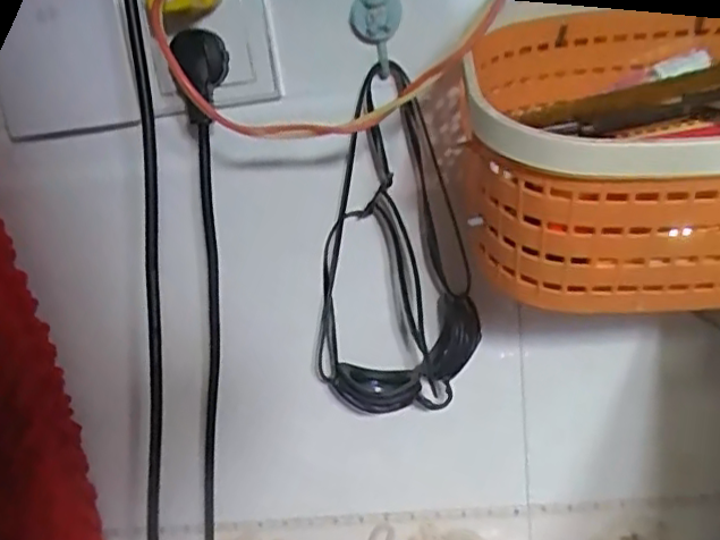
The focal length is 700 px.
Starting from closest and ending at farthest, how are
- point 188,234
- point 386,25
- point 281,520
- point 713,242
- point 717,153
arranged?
point 717,153, point 713,242, point 386,25, point 188,234, point 281,520

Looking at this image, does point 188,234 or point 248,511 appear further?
point 248,511

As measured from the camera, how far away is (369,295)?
49.0 centimetres

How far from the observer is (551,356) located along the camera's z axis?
46.2 centimetres

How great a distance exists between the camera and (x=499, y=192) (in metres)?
0.310

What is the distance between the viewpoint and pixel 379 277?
18.62 inches

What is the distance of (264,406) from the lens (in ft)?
1.631

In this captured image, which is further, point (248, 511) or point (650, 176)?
point (248, 511)

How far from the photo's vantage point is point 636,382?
1.521ft

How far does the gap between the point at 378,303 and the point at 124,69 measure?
0.723ft

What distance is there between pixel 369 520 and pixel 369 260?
19.2 centimetres

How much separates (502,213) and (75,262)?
30.8 centimetres

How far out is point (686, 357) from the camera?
44.3cm

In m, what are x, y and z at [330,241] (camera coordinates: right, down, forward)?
(-0.019, -0.019, 0.457)

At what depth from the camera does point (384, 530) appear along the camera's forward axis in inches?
20.23

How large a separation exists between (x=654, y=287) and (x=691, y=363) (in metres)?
0.168

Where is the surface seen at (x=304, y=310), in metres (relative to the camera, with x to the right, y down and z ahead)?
(-0.037, 0.027, 0.472)

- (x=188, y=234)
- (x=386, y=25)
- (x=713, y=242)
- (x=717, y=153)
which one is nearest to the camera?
(x=717, y=153)

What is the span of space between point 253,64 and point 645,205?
0.834ft

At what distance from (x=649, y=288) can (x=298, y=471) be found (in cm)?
29.6

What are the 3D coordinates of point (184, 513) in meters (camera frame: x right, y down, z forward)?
(-0.130, 0.181, 0.520)

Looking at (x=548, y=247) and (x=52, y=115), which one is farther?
(x=52, y=115)

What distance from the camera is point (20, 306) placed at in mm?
454
